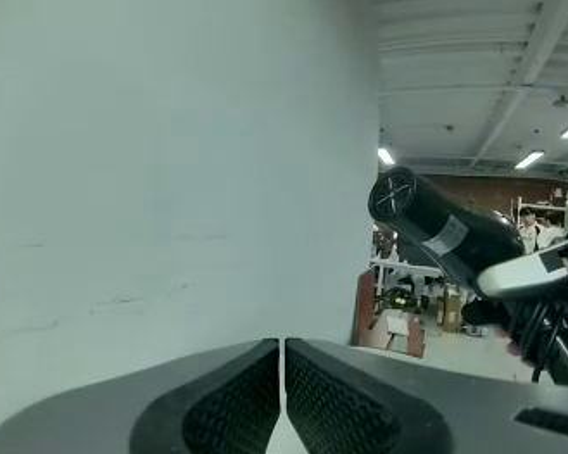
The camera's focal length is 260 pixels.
camera-nearest of the hair dryer at (x=446, y=230) and the point at (x=515, y=180) ... The hair dryer at (x=446, y=230).
camera-nearest of the point at (x=161, y=285) and the point at (x=109, y=151) ... The point at (x=109, y=151).
camera-nearest of the point at (x=446, y=325) and the point at (x=195, y=349) ... The point at (x=195, y=349).
3D distance between the point at (x=246, y=173) and the hair dryer at (x=446, y=230) ... 422 mm.
camera depth of the point at (x=246, y=173) ... 534 mm.
the point at (x=252, y=23) range from camera ... 482 mm.
range the point at (x=252, y=23) to the point at (x=195, y=349) ... 690 mm.
